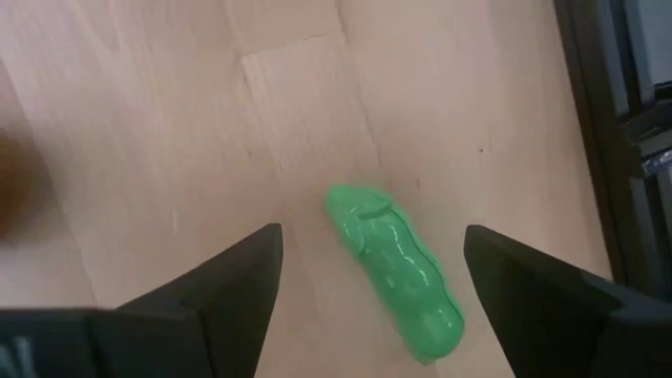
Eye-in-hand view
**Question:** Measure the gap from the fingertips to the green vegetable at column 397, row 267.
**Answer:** 2.8 centimetres

